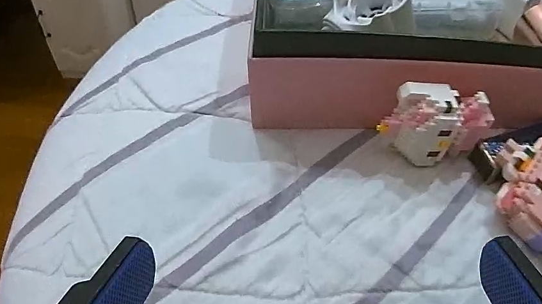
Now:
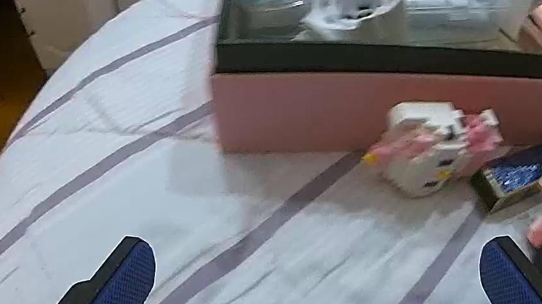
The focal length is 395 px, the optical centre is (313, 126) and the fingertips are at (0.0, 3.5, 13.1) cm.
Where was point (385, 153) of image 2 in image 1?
[394, 123]
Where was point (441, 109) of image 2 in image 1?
[441, 88]
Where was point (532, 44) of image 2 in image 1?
[525, 41]
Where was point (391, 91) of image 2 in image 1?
[400, 74]
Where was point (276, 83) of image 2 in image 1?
[304, 65]
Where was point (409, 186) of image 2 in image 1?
[415, 155]
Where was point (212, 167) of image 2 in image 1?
[246, 138]
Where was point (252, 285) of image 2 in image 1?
[283, 234]
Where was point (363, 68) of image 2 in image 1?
[377, 54]
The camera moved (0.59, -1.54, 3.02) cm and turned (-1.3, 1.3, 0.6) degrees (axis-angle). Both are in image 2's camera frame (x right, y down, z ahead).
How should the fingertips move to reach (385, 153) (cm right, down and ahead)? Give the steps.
In image 1: (394, 123)
Lens distortion: small
Without the rotation = (394, 123) rotated by (1.3, -1.3, -0.6) degrees = (385, 113)
Parallax in y = 113 - 153 = -40 px
Pixels from centre = 113 - 126 = -13 px
Depth = (focal length × move down - pixels from centre × move ahead) / parallax = (395 × (-1.54) - (-13) × 3.02) / (-40) = (-608.3 - (-39.26)) / (-40) = -569.04 / (-40) = 14.2 cm
Right of the camera = (x - centre x) × depth / focal length = (385 - 313) × 14.2 / 395 = 2.6 cm
Down from the camera = (y - centre y) × depth / focal length = (153 - 126) × 14.2 / 395 = 1.0 cm
Offset = (right, down, depth) - fingertips = (2.6, 1.0, 14.2) - (0.0, 3.5, 13.1) = (2.6, -2.5, 1.1) cm
Between the fingers? no
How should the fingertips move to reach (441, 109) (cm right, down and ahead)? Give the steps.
In image 1: (441, 88)
Lens distortion: small
Without the rotation = (441, 88) rotated by (1.3, -1.3, -0.6) degrees = (431, 78)
Parallax in y = 78 - 109 = -31 px
Pixels from centre = 78 - 126 = -48 px
Depth = (focal length × move down - pixels from centre × move ahead) / parallax = (395 × (-1.54) - (-48) × 3.02) / (-31) = (-608.3 - (-144.96)) / (-31) = -463.34 / (-31) = 14.9 cm
Right of the camera ≈ 5.0 cm
Down from the camera ≈ -0.7 cm
Offset = (right, down, depth) - fingertips = (5.0, -0.7, 14.9) - (0.0, 3.5, 13.1) = (5.0, -4.2, 1.8) cm
Between the fingers? no
